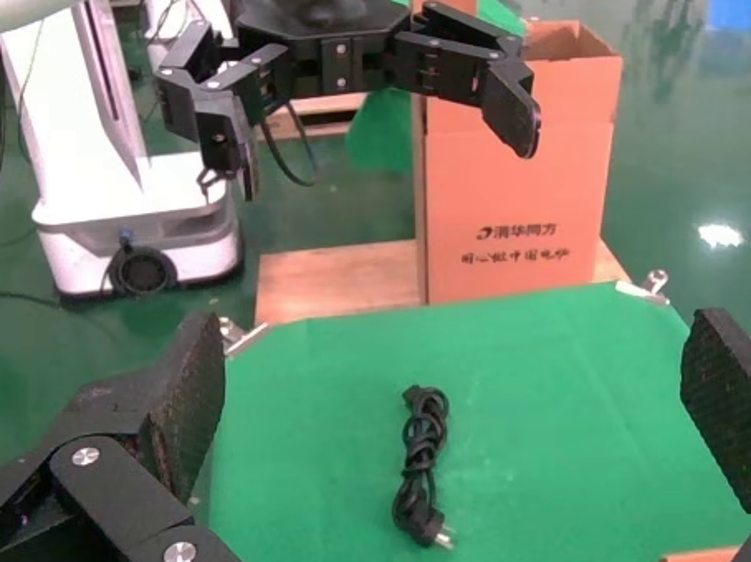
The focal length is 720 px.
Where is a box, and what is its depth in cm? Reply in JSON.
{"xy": [507, 207], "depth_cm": 148.3}
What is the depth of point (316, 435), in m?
0.791
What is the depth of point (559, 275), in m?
1.587
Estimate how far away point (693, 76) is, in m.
3.206
